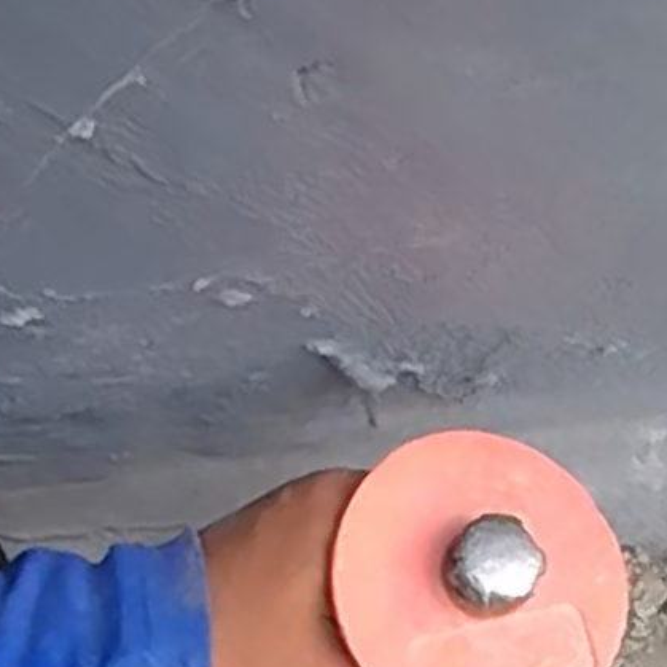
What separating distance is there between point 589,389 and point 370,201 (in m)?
0.150

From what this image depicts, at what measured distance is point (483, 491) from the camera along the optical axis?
0.936ft

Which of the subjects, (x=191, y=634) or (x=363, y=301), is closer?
(x=191, y=634)

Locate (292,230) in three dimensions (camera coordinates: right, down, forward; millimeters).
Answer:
(-9, -22, 250)

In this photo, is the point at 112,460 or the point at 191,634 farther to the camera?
the point at 112,460

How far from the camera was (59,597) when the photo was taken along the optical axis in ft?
0.886

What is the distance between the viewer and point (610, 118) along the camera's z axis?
22.0 cm

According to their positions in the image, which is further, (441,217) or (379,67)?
(441,217)

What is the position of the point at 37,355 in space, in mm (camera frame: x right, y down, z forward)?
(-77, 6, 302)

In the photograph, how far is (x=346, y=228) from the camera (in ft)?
0.829

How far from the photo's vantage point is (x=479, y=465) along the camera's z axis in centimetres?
28.9

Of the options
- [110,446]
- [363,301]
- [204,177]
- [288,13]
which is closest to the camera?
[288,13]

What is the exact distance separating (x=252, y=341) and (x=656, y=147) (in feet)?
0.406

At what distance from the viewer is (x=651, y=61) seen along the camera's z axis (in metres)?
0.204

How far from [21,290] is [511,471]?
129 millimetres

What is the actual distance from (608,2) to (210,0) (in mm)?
65

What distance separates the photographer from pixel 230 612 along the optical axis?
0.266 meters

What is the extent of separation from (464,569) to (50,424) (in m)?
0.151

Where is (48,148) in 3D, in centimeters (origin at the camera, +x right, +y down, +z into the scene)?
(-5.2, -3.3, 21.8)

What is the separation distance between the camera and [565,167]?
0.770 feet

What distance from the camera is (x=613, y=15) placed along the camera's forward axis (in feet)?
0.636

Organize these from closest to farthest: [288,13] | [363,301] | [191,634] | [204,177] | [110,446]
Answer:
[288,13], [204,177], [191,634], [363,301], [110,446]

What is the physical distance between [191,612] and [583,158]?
0.136 meters
